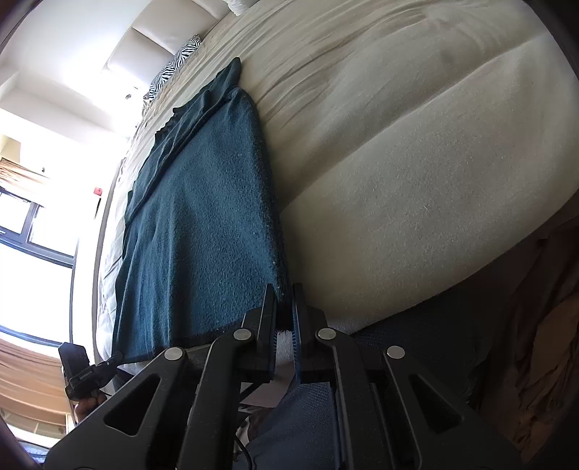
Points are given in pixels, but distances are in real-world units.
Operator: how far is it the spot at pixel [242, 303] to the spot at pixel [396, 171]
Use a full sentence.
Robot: A string stretched from the spot at pixel [242, 303] to the spot at pixel [396, 171] would measure 16.0 centimetres.
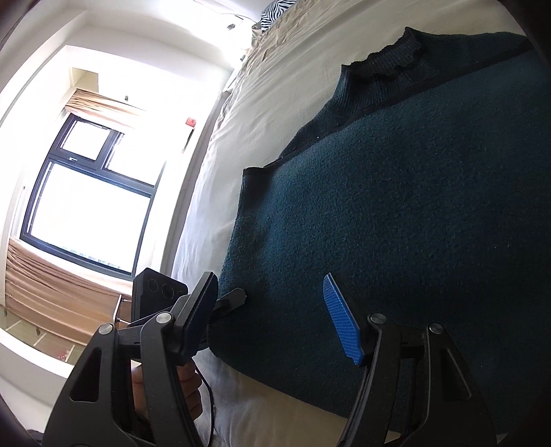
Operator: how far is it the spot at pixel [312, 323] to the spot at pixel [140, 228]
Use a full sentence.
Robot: A string stretched from the spot at pixel [312, 323] to the spot at pixel [140, 228] would measure 254.3 centimetres.
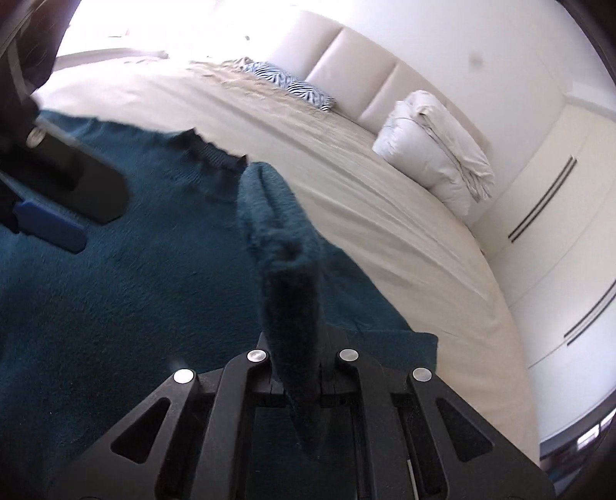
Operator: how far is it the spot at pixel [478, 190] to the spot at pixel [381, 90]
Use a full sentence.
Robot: A string stretched from the spot at pixel [478, 190] to the spot at pixel [381, 90] would measure 88.2 centimetres.
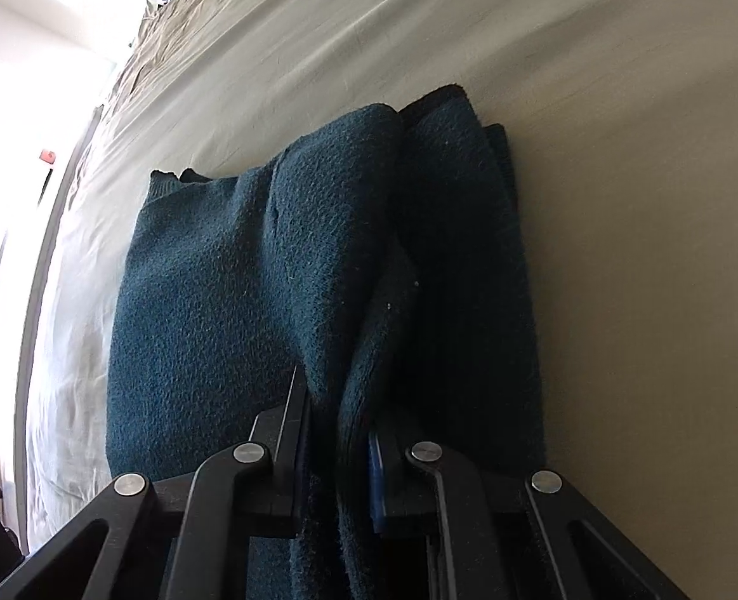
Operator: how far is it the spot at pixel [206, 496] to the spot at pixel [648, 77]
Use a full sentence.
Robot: A string stretched from the spot at pixel [206, 496] to the spot at pixel [648, 77] would measure 26.1 centimetres.
